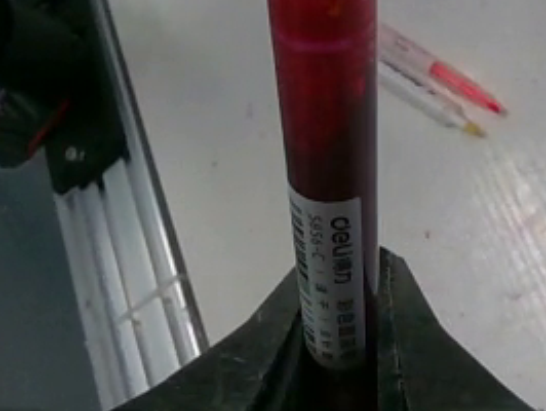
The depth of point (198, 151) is 52.6 centimeters.
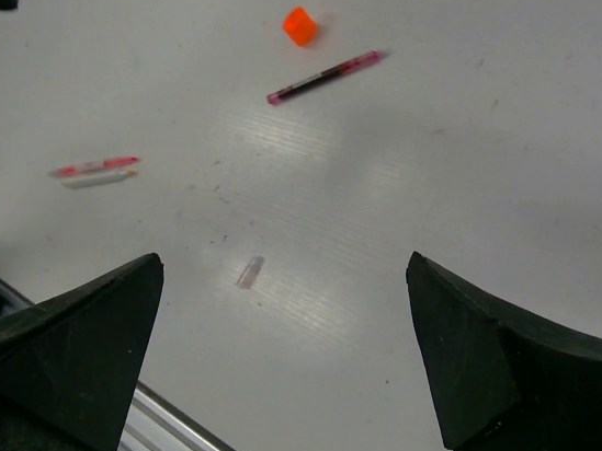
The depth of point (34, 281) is 54.6 centimeters.
